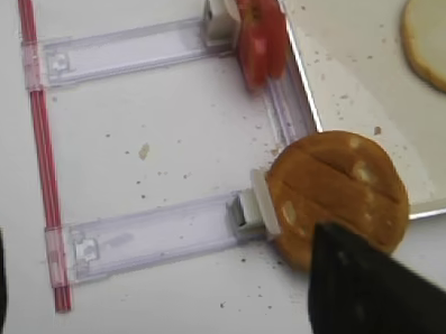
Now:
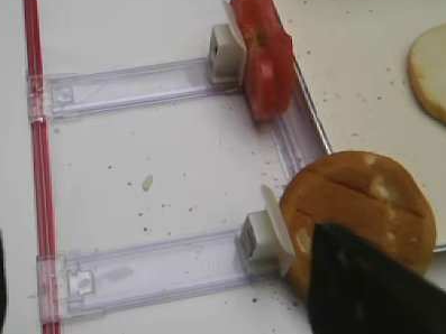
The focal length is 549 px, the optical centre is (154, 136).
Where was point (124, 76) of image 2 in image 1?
[118, 39]
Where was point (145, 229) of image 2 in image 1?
[143, 196]
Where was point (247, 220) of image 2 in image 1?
[237, 196]
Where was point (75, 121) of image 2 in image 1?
[72, 88]
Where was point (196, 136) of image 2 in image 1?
[190, 101]
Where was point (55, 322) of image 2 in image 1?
[65, 286]
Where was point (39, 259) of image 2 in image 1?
[47, 230]
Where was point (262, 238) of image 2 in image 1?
[250, 217]
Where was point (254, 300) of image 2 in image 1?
[243, 261]
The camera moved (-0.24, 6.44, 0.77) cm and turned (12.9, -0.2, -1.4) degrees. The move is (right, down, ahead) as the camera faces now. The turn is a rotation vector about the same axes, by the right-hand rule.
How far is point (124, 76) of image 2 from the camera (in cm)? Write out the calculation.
Match in image 1: (118, 39)
Lens distortion: small
With the camera's turn undone = (118, 39) rotated by (-12.9, 0.2, 1.4) degrees = (121, 163)
Shift in y = 163 - 76 = 87 px
Pixels from centre = 163 - 136 = 27 px
Depth = (focal length * move down - pixels from centre * move ahead) / shift = (549 * 6.44 - 27 * 0.77) / 87 = (3535.56 - 20.79) / 87 = 3514.77 / 87 = 40.4 cm
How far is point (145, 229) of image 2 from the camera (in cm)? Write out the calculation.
Match in image 1: (143, 196)
Lens distortion: small
With the camera's turn undone = (143, 196) rotated by (-12.9, 0.2, 1.4) degrees = (141, 326)
Shift in y = 326 - 229 = 97 px
Pixels from centre = 326 - 136 = 190 px
Depth = (focal length * move down - pixels from centre * move ahead) / shift = (549 * 6.44 - 190 * 0.77) / 97 = (3535.56 - 146.3) / 97 = 3389.26 / 97 = 34.9 cm
